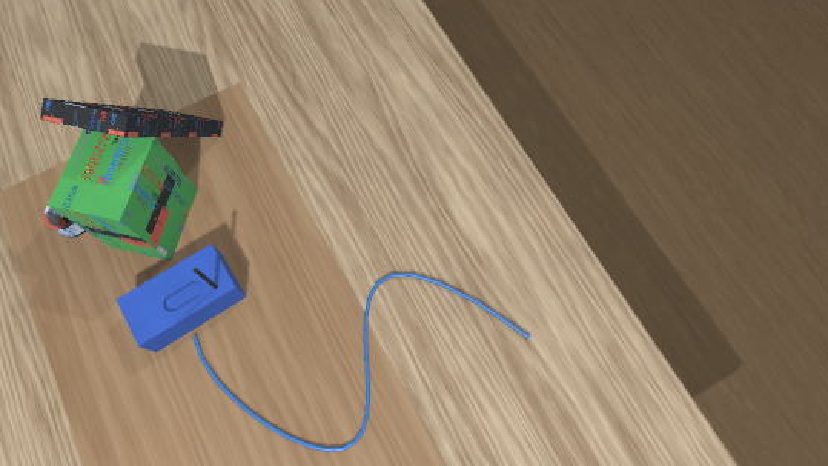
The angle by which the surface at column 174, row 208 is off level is 90°.
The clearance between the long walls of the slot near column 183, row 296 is 1.7 cm.
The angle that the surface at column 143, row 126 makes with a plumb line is 0°.
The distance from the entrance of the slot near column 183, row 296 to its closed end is 0.5 cm.
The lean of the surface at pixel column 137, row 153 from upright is 89°.
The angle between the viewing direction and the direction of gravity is 18°.
